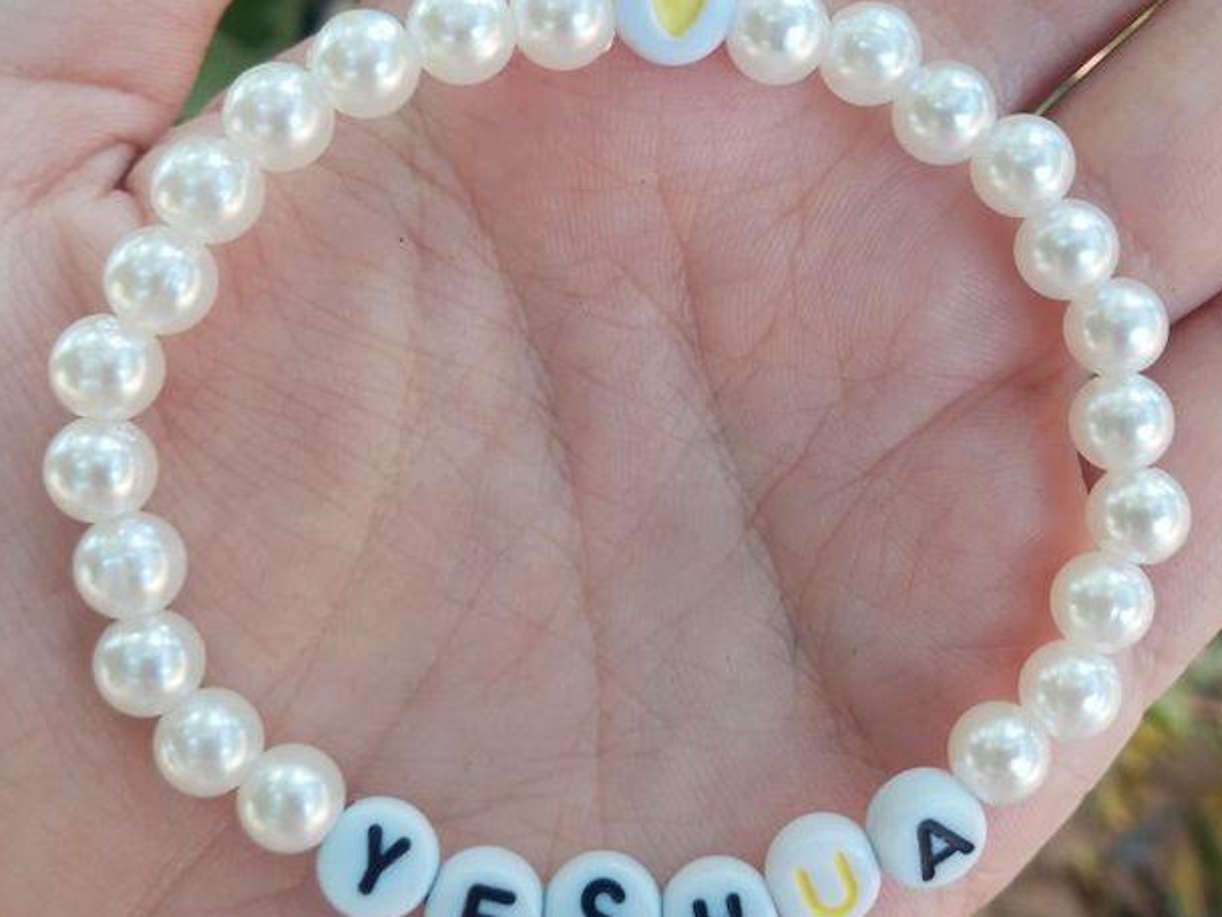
Going straight from the yellow letter u bead located at x=819, y=873 to the letter bead located at x=378, y=861 covers 0.025 m.
